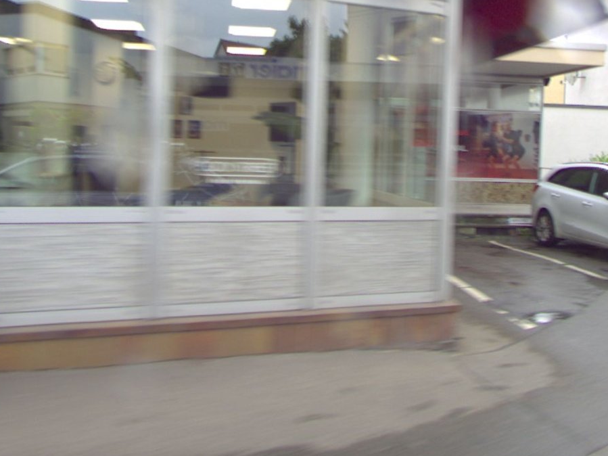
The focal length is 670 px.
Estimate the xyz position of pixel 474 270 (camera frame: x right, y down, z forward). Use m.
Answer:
(2.17, 0.51, 8.63)

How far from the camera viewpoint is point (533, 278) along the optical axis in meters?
8.25

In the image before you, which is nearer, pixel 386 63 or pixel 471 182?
pixel 386 63

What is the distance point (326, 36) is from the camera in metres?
4.57

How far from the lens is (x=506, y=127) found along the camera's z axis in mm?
15714

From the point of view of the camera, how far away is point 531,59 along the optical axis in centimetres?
1370

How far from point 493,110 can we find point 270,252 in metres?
12.4

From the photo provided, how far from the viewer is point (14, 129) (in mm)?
6198

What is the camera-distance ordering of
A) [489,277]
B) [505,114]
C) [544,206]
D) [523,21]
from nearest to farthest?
1. [523,21]
2. [489,277]
3. [544,206]
4. [505,114]

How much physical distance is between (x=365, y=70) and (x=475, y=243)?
218 inches

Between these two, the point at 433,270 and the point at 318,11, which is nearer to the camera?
the point at 318,11

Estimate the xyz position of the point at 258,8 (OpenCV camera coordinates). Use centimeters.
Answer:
(-29, -139, 430)

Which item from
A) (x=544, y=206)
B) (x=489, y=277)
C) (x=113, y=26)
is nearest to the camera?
(x=489, y=277)

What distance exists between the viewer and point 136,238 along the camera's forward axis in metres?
4.31

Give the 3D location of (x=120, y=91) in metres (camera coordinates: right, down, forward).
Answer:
(-2.81, -2.01, 10.14)

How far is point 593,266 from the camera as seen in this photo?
9528 mm

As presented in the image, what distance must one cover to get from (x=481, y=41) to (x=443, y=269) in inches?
110

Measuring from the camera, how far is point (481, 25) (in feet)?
24.6

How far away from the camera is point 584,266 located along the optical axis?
31.2 ft

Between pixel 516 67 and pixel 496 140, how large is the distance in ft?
5.59

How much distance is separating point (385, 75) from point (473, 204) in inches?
344

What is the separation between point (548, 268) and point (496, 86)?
7.85m
